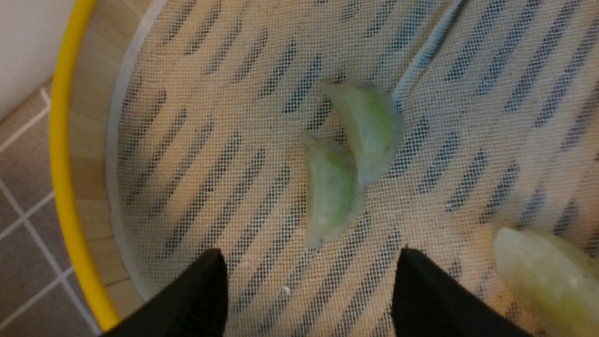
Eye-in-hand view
The surface at x=175, y=40 lies at roughly 20 centimetres from the camera.
In this photo, of the surface at x=558, y=207 and the surface at x=580, y=284, the more distant one is the surface at x=558, y=207.
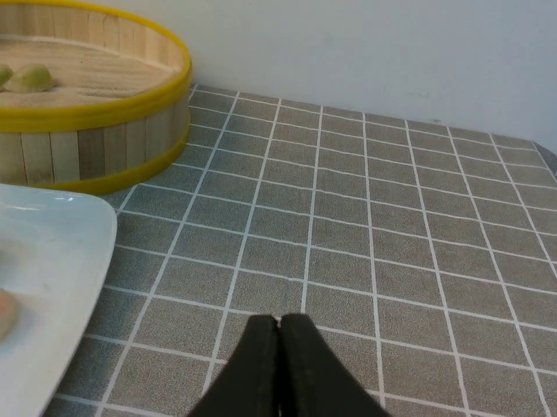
The surface at x=198, y=74 lies at roughly 60 centimetres from the camera.
In this photo, of the surface at x=224, y=163 and the surface at x=544, y=395, the more distant one is the surface at x=224, y=163.
